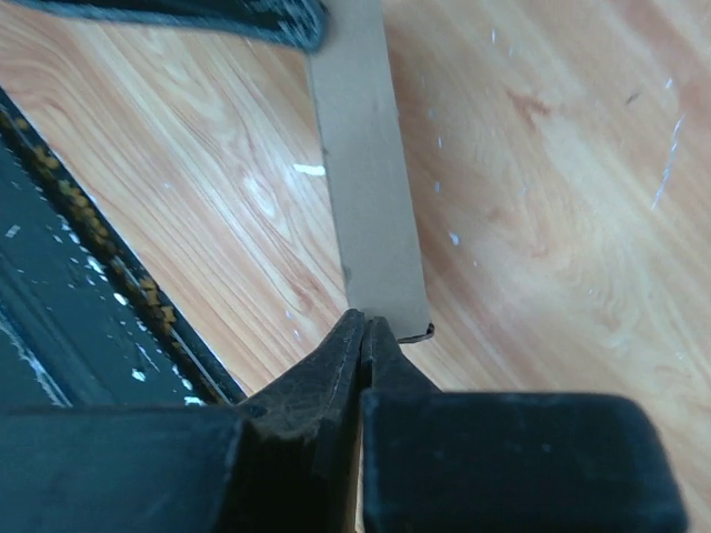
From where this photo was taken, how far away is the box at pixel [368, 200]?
Approximately 15.1 centimeters
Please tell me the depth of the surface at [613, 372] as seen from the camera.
Approximately 22.4 centimeters
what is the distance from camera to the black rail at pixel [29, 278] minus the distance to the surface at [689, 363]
Approximately 5.6 centimeters
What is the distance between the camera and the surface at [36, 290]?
Approximately 27.3 centimeters
